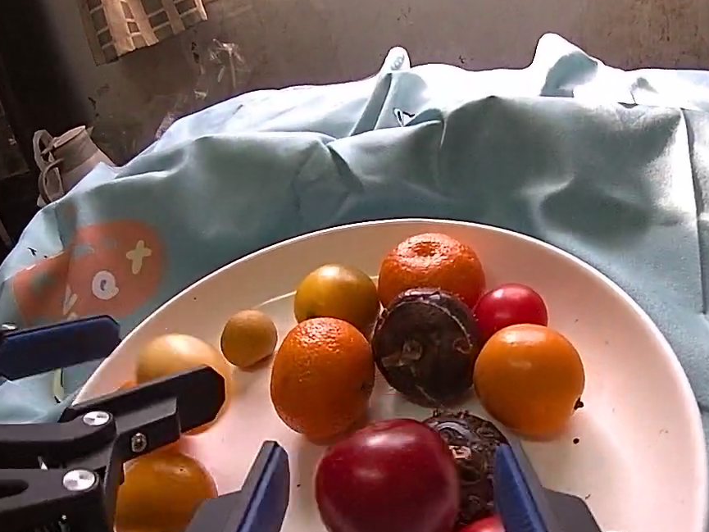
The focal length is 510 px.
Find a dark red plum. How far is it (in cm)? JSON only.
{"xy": [388, 488], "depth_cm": 11.5}
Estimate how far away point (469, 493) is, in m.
0.14
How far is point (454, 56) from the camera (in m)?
0.88
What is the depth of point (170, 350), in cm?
20.0
